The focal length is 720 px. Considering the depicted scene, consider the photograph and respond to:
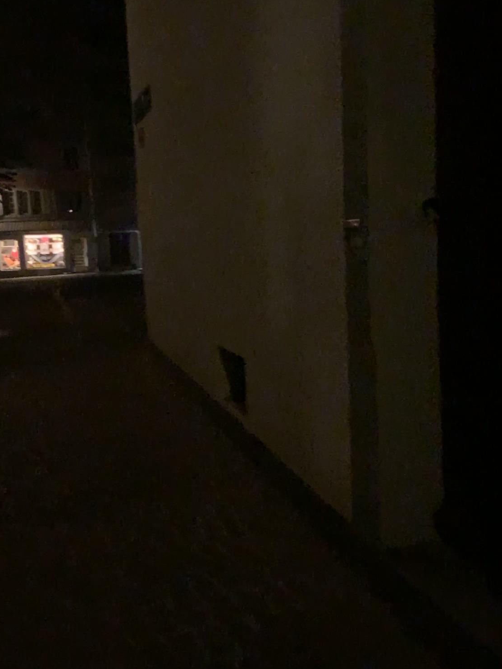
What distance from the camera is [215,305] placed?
473cm

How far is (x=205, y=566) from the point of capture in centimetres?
301

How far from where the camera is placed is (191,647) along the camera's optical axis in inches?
97.2

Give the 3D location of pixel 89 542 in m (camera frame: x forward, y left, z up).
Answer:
(3.25, 0.73, -0.94)

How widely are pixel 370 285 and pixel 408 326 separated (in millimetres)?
209

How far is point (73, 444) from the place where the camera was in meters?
4.62

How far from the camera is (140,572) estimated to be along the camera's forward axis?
2974 millimetres

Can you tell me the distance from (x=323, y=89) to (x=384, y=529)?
173 cm

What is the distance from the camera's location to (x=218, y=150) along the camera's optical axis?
4.40 m

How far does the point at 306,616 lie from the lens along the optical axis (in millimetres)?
2618

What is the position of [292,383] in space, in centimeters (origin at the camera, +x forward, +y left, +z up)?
(347, -20, -24)

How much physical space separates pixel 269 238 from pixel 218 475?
1.35 meters

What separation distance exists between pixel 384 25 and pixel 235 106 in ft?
5.46

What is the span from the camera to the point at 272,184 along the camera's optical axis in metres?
3.55

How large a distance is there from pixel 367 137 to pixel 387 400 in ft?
3.19

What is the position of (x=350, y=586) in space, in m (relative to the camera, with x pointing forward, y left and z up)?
(2.80, -0.38, -0.98)

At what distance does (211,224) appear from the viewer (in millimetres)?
4661

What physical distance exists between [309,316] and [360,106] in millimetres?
1003
